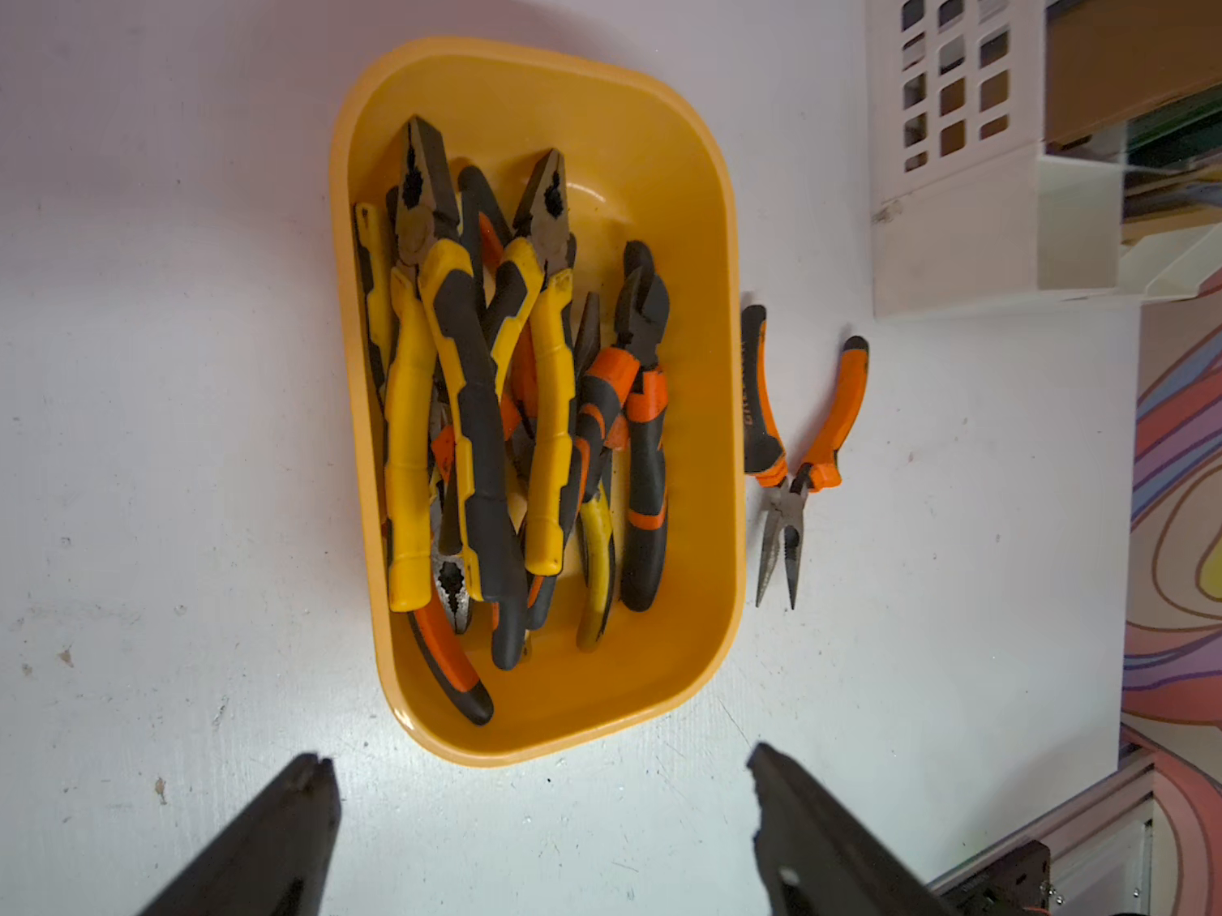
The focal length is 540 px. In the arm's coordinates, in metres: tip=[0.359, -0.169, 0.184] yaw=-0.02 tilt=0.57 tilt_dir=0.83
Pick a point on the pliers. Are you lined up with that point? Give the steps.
Pliers: at (813, 477)
Where the gripper would land: (415, 608)
Gap right in the picture ≈ 0.244 m
Gap up in the picture ≈ 0.038 m
Picture right, in the arm's axes = (cos(yaw), sin(yaw)) = (cos(-0.02), sin(-0.02)) = (1.000, -0.020)
Picture up, in the arm's axes = (-sin(yaw), cos(yaw)) = (0.020, 1.000)
Move = gap right * picture right + gap up * picture up = 0.244 * (1.000, -0.020) + 0.038 * (0.020, 1.000) = (0.245, 0.033) m
New position = tip + move = (0.359, -0.169) + (0.245, 0.033) = (0.604, -0.136) m
Length of the move = sqrt(0.245^2 + 0.033^2) = 0.247 m
Lined up (within 0.02 m)? 0.247 >= 0.02, so no
